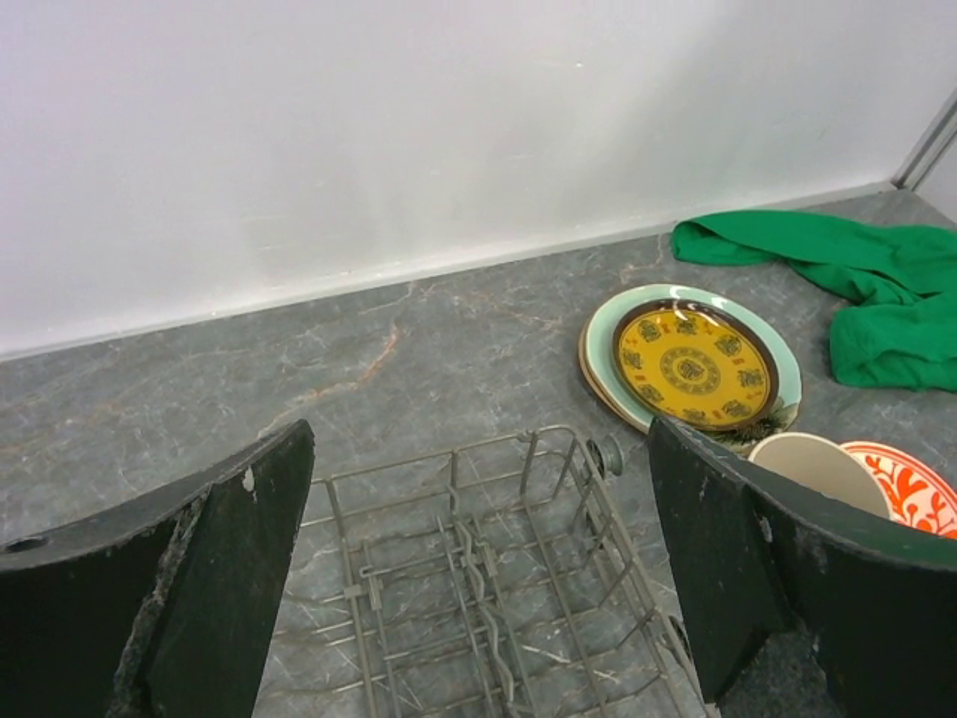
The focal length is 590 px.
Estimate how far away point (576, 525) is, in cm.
46.1
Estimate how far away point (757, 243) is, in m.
0.671
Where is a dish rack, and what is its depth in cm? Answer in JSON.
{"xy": [470, 579], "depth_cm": 42.2}
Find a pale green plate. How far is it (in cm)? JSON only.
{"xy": [600, 329], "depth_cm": 54.7}
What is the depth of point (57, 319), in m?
0.529
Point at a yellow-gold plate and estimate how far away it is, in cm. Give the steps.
Pixel: (690, 359)
Edge pixels: (615, 332), (776, 394)
Size in the image = sqrt((776 - 615)^2 + (394 - 332)^2) = 173 px
Actual size ≈ 15.0 cm
Distance = focal length * actual size / size in the image = 590 * 15.0 / 173 = 51.2 cm
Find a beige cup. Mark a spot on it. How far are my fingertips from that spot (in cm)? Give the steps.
Where the fingertips would meet: pixel (480, 434), depth ≈ 14.9 cm
Beige cup: pixel (809, 459), depth ≈ 38.4 cm
Forward = object depth - fingertip depth = 38.4 - 14.9 = 23.5 cm
Right of the fingertips ≈ 21.5 cm
Down from the fingertips ≈ 4.7 cm
Distance = sqrt(forward^2 + right^2 + down^2) = sqrt(23.5^2 + 21.5^2 + 4.7^2) = 32.2 cm
